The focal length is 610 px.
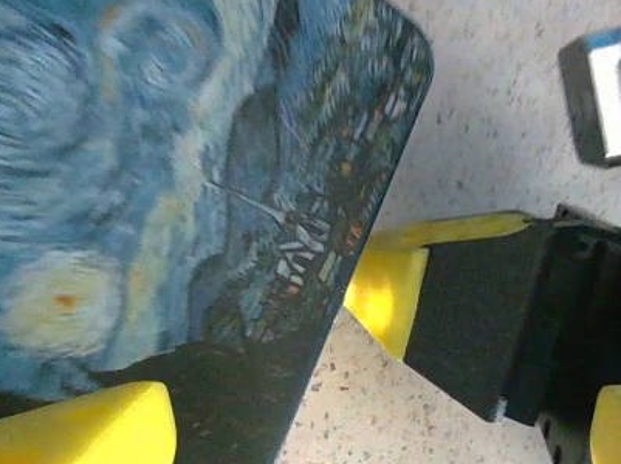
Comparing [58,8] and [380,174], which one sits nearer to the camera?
[58,8]

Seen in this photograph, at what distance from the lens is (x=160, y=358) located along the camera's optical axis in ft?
0.465

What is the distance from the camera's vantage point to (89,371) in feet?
0.445

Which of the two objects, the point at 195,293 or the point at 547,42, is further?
the point at 547,42

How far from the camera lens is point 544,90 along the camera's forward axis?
0.985ft

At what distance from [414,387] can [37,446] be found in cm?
20.0

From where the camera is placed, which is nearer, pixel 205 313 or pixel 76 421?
pixel 76 421

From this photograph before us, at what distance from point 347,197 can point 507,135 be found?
15.6cm

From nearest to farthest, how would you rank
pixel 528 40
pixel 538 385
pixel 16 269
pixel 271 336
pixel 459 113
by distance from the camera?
pixel 16 269, pixel 271 336, pixel 538 385, pixel 459 113, pixel 528 40

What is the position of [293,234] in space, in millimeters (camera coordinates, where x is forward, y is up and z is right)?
(157, 0, -4)

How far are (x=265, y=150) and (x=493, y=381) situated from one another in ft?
0.307

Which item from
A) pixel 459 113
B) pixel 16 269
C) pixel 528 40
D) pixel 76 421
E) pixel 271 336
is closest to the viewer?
pixel 76 421

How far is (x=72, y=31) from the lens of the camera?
137 mm

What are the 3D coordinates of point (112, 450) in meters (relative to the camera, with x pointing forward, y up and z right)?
(0.079, -0.027, -0.024)

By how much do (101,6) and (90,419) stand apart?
0.097m

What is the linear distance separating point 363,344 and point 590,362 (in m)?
0.101

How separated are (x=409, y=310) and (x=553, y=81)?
191mm

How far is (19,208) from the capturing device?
131 millimetres

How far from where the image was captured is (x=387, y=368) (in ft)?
0.825

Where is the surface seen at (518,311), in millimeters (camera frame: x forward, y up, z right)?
(170, -23, 60)

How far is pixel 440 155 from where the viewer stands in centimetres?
27.0

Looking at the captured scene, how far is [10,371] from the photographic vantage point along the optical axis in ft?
0.425

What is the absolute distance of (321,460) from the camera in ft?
0.777
